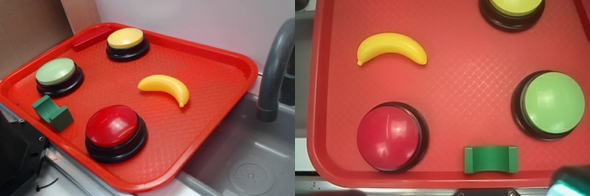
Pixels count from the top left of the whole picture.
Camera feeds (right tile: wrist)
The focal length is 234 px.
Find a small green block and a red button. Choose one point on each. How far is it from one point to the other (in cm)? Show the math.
Small green block: pixel (490, 160), depth ≈ 26.6 cm
Red button: pixel (388, 136), depth ≈ 25.2 cm
Gap across the image ≈ 11.6 cm
Depth gap = 26.6 - 25.2 = 1.4 cm
Distance = √(gap across the image² + depth gap²) = √(11.6² + 1.4²) = 11.7 cm
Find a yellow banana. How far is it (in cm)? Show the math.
Position in the image: (391, 49)
Edges: (358, 49), (423, 48)
Apparent span = √((423 - 358)² + (49 - 48)²) = 65 px
Physical span ≈ 8.2 cm
Distance = focal length × physical span / apparent span = 234 × 8.2 / 65 = 29.5 cm
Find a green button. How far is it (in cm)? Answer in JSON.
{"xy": [553, 103], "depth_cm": 25.8}
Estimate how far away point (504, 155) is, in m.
0.269
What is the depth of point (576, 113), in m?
0.258
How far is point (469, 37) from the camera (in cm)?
30.4
